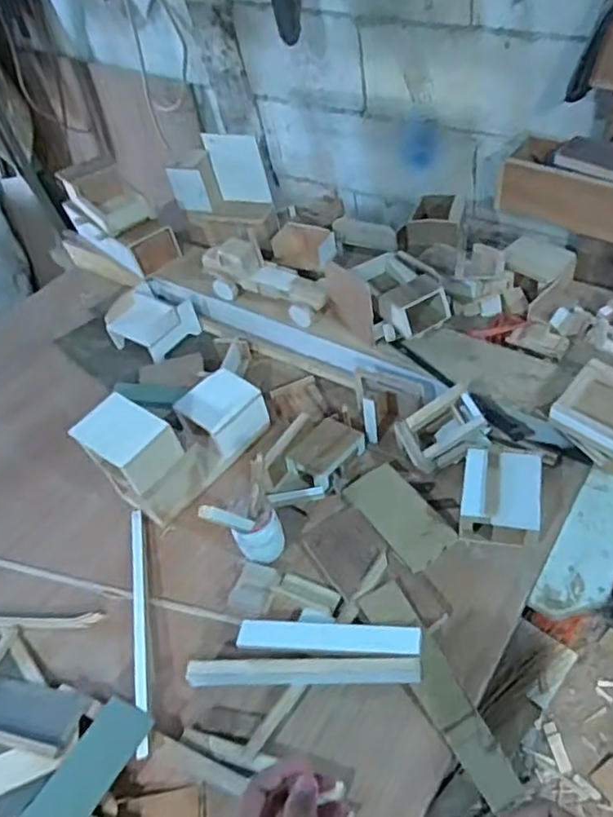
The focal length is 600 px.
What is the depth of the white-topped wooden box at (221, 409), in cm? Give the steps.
Edge pixels: (198, 383), (255, 440)
Actual span ≈ 13.3 cm
Apparent span = √((255 − 198)² + (440 − 383)²) = 81 px
Distance from the camera = focal length × actual span ÷ apparent span = 600 × 13.3 ÷ 81 = 98.5 cm
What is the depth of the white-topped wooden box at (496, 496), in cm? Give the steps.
Edge pixels: (501, 450), (501, 544)
Actual span ≈ 13.3 cm
Apparent span = 544 − 450 = 94 px
Distance from the camera = focal length × actual span ÷ apparent span = 600 × 13.3 ÷ 94 = 84.9 cm
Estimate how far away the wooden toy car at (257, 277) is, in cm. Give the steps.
Edge pixels: (204, 252), (314, 319)
Actual span ≈ 23.7 cm
Apparent span = √((314 − 204)² + (319 − 252)²) = 129 px
Distance from the camera = focal length × actual span ÷ apparent span = 600 × 23.7 ÷ 129 = 110.2 cm
